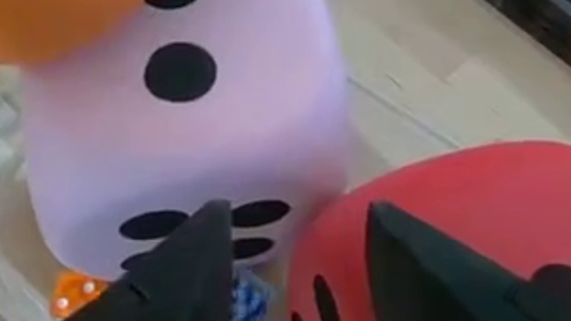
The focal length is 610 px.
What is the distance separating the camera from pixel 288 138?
141mm

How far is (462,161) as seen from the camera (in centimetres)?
14.0

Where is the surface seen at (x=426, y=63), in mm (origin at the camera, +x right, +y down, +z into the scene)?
(58, -41, 256)

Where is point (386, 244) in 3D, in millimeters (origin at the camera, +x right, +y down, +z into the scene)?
(15, 13, 95)

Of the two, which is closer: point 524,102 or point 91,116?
point 91,116

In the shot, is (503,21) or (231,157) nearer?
(231,157)

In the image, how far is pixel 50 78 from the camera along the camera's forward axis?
13.9 centimetres

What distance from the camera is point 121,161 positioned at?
0.134 metres

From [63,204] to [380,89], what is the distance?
0.475ft

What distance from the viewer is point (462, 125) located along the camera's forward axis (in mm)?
244

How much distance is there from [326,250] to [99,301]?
0.078m

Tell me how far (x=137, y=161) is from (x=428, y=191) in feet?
0.209

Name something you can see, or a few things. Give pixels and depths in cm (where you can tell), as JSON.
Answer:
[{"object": "pale pink die", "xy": [186, 87], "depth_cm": 13.9}, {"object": "red die", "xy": [536, 270]}]

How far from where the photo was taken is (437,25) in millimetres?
267

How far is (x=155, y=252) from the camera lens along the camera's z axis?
8.4 cm

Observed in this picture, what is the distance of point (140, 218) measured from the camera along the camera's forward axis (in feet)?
0.478

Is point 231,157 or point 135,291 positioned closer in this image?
point 135,291

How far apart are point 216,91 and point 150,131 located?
0.018 meters
